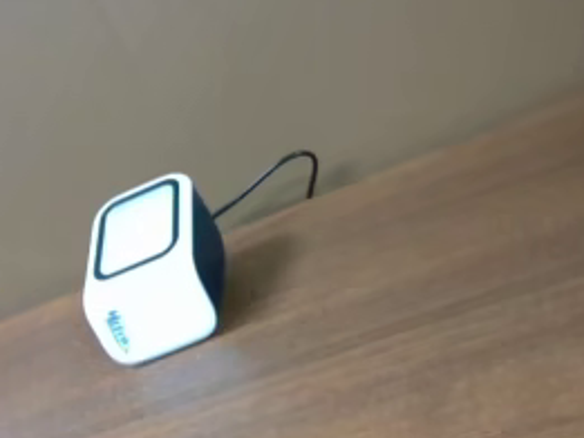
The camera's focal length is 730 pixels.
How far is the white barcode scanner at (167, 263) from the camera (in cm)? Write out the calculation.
Real size ≈ 10.9 cm
Opposite edges: (83, 297), (222, 242)
Size in the image = √((222 - 83)² + (297 - 242)²) = 149 px
Distance from the camera = focal length · real size / size in the image = 730 · 10.9 / 149 = 53.4 cm
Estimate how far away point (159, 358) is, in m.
0.52
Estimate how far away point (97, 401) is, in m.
0.51
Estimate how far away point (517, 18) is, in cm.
60.4
